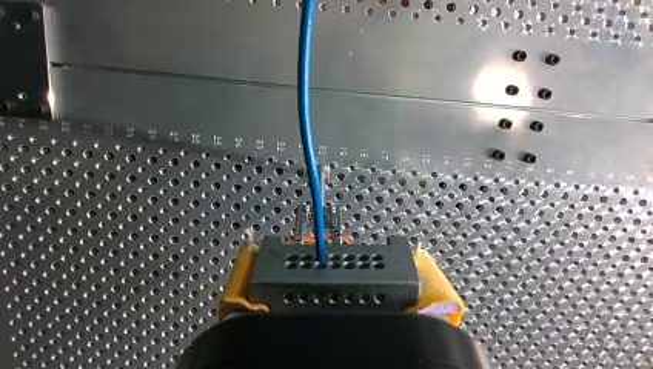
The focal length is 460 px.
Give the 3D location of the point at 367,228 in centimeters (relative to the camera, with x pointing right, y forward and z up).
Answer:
(3.9, 46.7, -3.1)

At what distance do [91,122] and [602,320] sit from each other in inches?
21.93

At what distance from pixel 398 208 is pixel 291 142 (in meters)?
0.123

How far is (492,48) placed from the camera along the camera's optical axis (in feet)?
1.358

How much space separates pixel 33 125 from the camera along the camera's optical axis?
0.430m

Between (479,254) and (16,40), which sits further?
(479,254)

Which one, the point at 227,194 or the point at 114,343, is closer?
the point at 227,194

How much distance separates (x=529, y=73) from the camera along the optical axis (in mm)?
421

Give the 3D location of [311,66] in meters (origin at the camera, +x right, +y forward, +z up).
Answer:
(-0.015, 0.417, 0.118)

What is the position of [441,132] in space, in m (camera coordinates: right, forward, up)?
(0.106, 0.437, 0.061)

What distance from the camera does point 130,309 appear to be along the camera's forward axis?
0.490 meters

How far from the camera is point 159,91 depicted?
0.422m

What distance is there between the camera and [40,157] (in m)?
0.439

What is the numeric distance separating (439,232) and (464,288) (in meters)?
0.070

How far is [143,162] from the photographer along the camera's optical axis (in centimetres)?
44.2

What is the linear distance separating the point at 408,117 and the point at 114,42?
0.271 metres

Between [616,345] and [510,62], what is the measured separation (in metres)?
0.336

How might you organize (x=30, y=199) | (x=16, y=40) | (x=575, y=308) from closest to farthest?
(x=16, y=40) < (x=30, y=199) < (x=575, y=308)

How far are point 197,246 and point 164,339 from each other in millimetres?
117

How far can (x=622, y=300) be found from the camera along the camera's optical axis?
1.623 feet

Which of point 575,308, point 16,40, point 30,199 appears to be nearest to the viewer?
point 16,40

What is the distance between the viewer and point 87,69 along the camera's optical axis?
0.416 m

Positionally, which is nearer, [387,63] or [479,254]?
[387,63]
